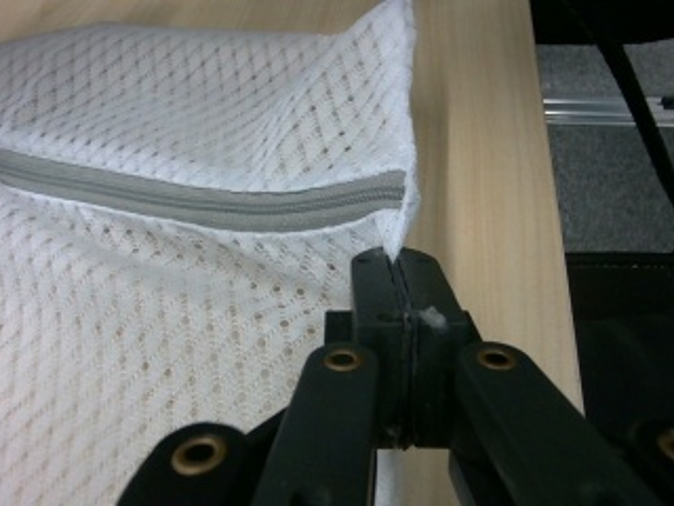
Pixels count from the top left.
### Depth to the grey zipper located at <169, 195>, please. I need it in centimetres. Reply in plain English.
It's about 16.3 centimeters away.

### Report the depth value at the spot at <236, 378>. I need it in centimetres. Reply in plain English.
It's roughly 11.5 centimeters from the lens.

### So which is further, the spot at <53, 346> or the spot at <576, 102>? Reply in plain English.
The spot at <576, 102> is further away.

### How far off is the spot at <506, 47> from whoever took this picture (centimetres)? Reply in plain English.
Maybe 20.6 centimeters.

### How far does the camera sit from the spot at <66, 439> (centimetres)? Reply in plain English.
The camera is 11.7 centimeters from the spot at <66, 439>.

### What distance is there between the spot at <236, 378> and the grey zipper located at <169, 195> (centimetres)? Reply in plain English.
Estimated: 7.8 centimeters.

